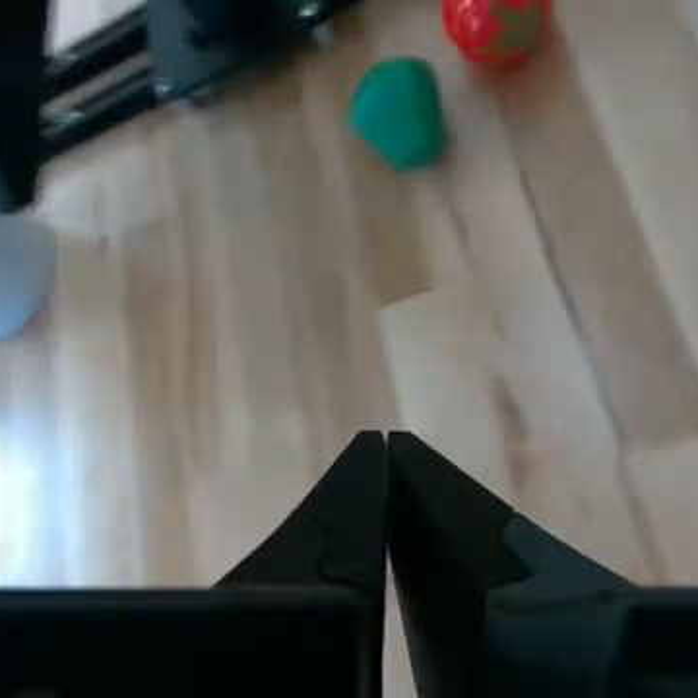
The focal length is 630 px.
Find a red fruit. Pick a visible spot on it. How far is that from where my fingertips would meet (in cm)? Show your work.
Where the fingertips would meet: pixel (396, 464), depth ≈ 11.0 cm
Red fruit: pixel (512, 31), depth ≈ 31.4 cm
Ahead = object depth - fingertip depth = 31.4 - 11.0 = 20.4 cm
Right of the fingertips ≈ 7.8 cm
Down from the fingertips ≈ -18.1 cm
Distance = sqrt(ahead^2 + right^2 + down^2) = sqrt(20.4^2 + 7.8^2 + (-18.1)^2) = 28.4 cm
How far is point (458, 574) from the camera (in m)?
0.07
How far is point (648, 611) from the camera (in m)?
0.04
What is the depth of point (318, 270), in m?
0.36
